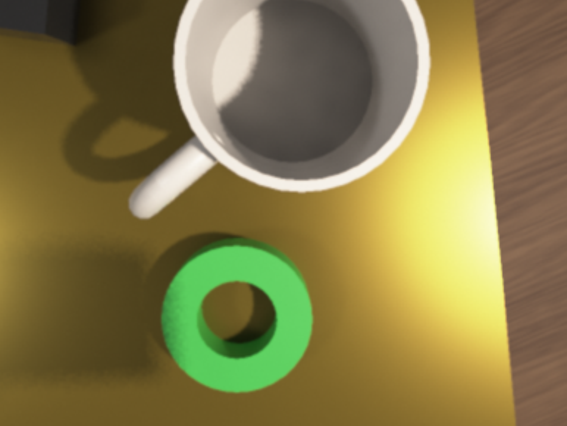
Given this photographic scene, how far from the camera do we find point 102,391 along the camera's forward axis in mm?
294

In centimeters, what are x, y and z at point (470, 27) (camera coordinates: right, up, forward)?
(7.6, 7.5, 27.6)

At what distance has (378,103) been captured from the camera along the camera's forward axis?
25.1 cm

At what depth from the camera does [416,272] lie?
28.9cm

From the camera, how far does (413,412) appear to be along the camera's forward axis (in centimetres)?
29.8

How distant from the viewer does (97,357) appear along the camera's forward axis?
0.292 m

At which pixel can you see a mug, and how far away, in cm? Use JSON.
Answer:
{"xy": [294, 68], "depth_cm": 27.3}

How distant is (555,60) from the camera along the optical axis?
0.280 metres

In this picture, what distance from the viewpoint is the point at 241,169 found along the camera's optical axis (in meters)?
0.191

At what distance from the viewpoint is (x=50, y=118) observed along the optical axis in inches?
10.96

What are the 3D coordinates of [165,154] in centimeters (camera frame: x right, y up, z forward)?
(-4.8, 2.4, 28.1)

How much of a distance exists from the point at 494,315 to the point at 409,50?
141 mm
